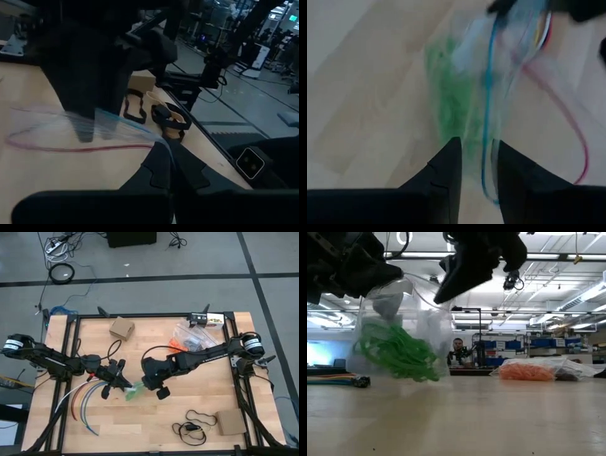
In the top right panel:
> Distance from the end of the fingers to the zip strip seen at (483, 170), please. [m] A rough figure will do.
Close to 0.13 meters.
